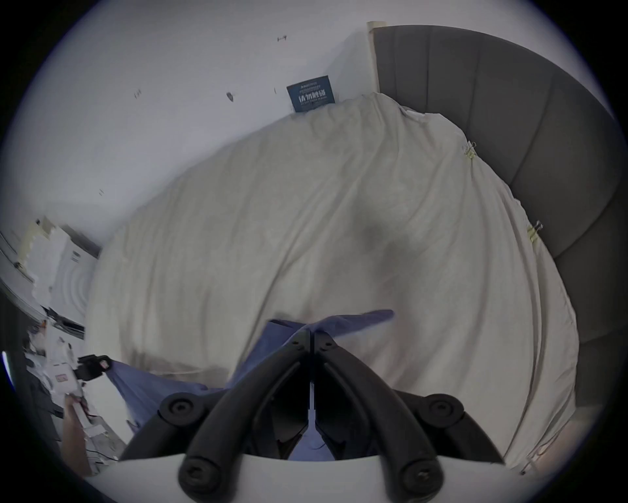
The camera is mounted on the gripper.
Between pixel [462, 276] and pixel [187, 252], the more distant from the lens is pixel [187, 252].
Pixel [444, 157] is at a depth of 25.7 centimetres.
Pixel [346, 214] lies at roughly 27.9 centimetres from the camera.
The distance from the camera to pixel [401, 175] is 27.9 centimetres.
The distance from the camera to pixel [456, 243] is 20.6 centimetres.
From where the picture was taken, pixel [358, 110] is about 46.0 centimetres away.
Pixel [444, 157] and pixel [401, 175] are 10.2 centimetres apart.
